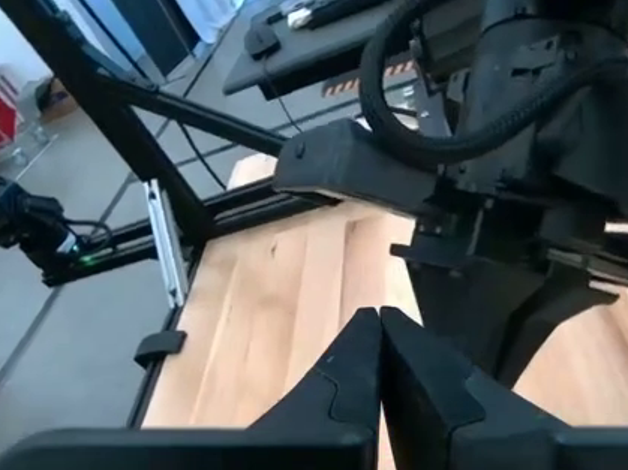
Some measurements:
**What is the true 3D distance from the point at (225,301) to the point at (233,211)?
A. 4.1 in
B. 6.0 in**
B

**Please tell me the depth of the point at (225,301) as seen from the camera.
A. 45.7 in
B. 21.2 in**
B

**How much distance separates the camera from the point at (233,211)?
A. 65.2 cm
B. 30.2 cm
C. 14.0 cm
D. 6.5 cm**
A

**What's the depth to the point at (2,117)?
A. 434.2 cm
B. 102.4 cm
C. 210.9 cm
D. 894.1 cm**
A

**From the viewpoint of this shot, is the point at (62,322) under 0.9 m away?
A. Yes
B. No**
B

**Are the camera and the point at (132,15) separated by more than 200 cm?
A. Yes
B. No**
A

